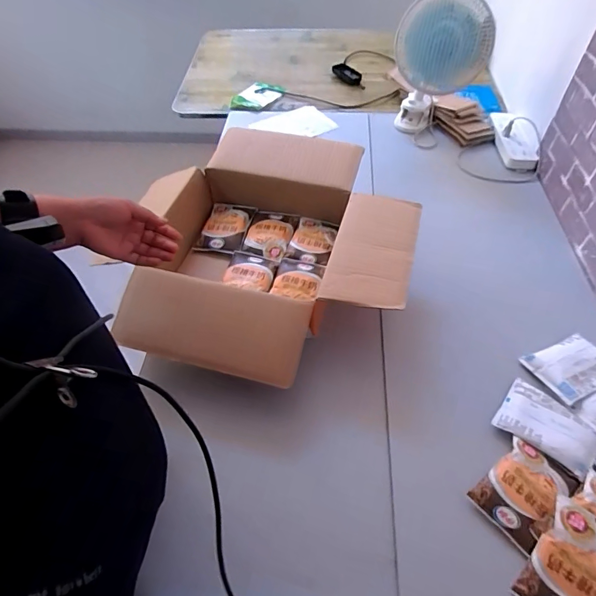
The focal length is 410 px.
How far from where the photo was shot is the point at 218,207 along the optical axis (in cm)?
89.5

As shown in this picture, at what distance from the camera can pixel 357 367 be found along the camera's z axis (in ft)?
2.18

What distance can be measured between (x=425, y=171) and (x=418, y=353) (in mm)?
581

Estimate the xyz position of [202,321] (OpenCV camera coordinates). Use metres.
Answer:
(-0.148, 0.036, 0.633)

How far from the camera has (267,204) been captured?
86.1 centimetres

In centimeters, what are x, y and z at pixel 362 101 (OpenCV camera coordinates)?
(20.0, -60.5, 126.1)

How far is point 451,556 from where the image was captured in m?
0.51

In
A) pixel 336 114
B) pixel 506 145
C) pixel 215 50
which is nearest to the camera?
pixel 506 145

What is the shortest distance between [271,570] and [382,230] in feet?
1.71

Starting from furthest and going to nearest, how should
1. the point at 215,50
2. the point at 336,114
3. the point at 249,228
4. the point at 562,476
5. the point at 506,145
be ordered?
the point at 215,50
the point at 336,114
the point at 506,145
the point at 249,228
the point at 562,476

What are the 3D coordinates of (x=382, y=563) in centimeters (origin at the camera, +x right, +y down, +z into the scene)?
(10.4, 32.7, 50.6)

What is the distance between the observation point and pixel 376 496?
1.821 ft

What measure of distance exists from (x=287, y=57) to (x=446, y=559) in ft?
5.03

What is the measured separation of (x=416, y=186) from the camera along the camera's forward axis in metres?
1.05

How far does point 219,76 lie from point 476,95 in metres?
0.82

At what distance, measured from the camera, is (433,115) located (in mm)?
1122

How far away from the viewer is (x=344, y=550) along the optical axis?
0.51 metres

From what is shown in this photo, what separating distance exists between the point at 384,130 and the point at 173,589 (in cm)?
111.5

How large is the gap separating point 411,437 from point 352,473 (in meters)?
0.10

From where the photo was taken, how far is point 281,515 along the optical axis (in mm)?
528

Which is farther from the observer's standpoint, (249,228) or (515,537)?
(249,228)

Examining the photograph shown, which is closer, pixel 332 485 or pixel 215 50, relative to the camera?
pixel 332 485

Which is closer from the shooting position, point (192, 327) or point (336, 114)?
point (192, 327)
